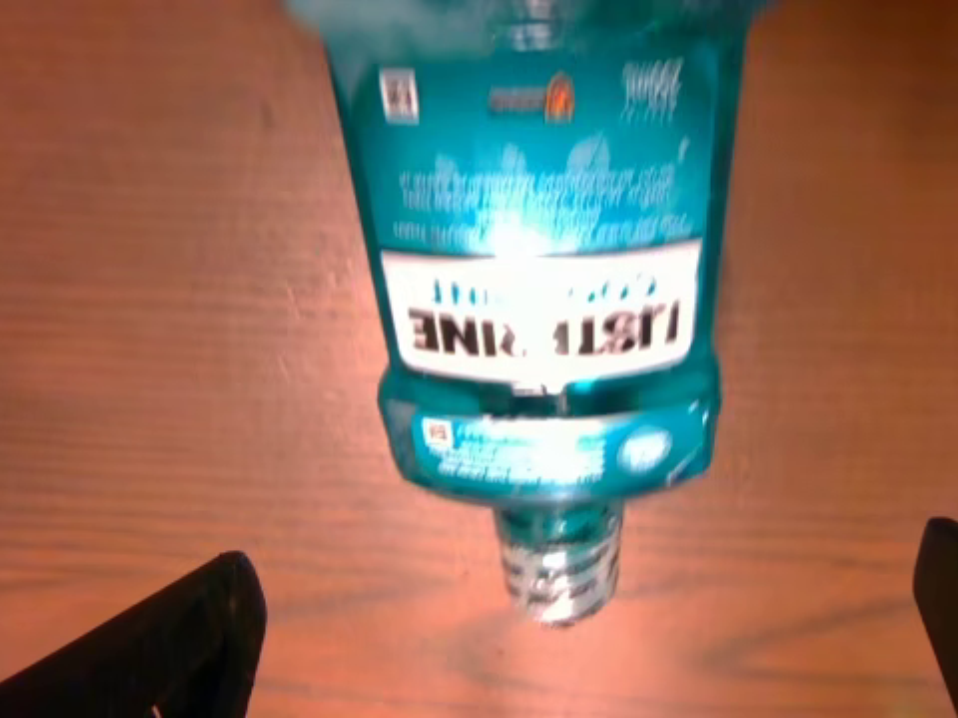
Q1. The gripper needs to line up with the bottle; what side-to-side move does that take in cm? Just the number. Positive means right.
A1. -0.4

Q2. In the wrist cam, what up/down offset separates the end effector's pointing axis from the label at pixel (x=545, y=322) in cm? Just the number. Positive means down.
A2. -3.1

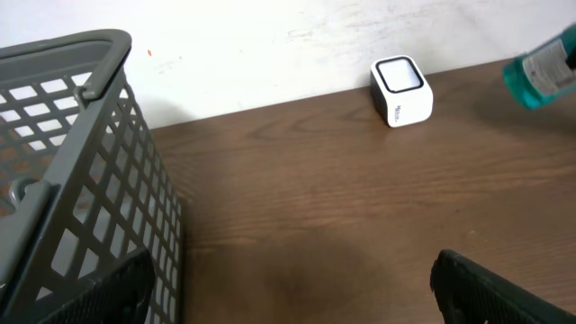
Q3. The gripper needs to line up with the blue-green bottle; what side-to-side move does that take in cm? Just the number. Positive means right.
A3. +31.4

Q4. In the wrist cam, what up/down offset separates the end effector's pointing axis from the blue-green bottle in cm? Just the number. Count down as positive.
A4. -1.5

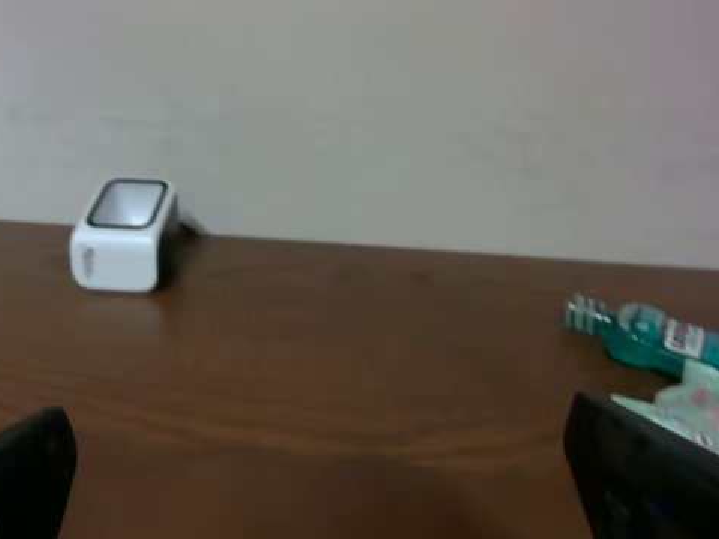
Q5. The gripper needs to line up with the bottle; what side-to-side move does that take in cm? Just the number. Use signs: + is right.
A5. +28.6

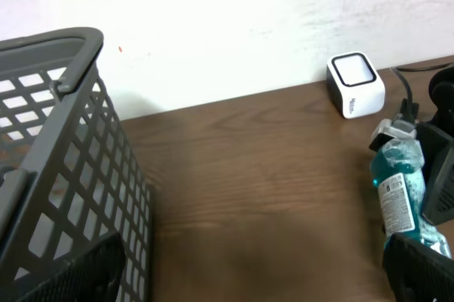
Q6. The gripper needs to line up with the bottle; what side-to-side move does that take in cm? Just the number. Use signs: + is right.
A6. +15.2

